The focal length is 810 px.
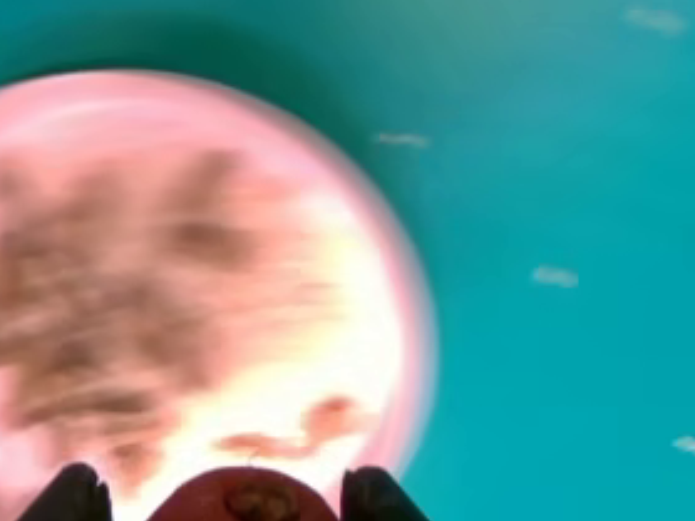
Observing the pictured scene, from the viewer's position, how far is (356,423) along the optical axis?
0.917ft

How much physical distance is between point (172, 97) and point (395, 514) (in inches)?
7.16

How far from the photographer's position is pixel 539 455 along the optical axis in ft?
0.975

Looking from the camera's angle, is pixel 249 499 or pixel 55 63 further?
pixel 55 63

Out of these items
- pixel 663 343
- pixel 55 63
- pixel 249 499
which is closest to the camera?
pixel 249 499

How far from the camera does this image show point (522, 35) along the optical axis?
0.250m

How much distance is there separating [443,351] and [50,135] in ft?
0.484

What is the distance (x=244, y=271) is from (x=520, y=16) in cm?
11.5

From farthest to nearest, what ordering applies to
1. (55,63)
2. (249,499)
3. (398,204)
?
(398,204)
(55,63)
(249,499)

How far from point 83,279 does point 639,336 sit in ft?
0.604

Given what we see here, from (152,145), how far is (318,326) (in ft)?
0.262

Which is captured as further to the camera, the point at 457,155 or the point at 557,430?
the point at 557,430

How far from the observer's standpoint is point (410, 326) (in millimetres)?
270

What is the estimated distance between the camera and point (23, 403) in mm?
270

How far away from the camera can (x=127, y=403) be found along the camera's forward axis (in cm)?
26.8

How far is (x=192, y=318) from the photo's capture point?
260 millimetres

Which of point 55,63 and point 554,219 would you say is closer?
point 55,63

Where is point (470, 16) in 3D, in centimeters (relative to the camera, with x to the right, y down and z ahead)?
(3.6, -7.4, 24.7)

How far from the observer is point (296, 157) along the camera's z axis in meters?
0.253

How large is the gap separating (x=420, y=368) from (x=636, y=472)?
8.8 centimetres

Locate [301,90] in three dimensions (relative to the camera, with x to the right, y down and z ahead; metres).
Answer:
(-0.015, -0.053, 0.249)

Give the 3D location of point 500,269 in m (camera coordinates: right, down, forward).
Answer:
(0.048, 0.002, 0.273)

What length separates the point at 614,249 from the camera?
10.80 inches
